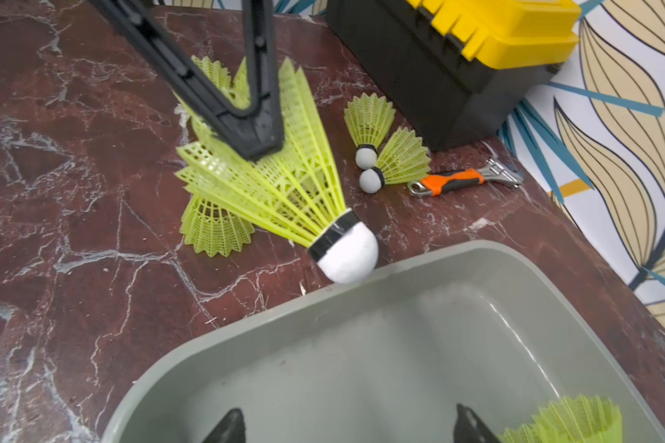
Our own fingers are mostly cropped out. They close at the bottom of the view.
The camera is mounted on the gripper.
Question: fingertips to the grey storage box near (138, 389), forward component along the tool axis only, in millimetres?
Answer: 55 millimetres

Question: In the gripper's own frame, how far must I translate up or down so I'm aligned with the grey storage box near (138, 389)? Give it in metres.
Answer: Down by 0.052 metres

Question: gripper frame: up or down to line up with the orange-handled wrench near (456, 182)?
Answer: Down

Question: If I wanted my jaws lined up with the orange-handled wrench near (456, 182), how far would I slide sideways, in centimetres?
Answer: Right by 13.8 centimetres

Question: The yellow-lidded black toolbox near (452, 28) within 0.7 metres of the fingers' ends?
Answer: Yep

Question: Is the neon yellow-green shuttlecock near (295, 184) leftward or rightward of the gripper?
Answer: Left

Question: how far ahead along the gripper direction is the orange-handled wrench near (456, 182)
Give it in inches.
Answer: 13.5 inches

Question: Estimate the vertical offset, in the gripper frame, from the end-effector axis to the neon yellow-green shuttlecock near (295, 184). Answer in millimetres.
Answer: Up by 52 millimetres

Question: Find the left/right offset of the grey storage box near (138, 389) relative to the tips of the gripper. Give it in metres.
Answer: Left by 0.112 metres

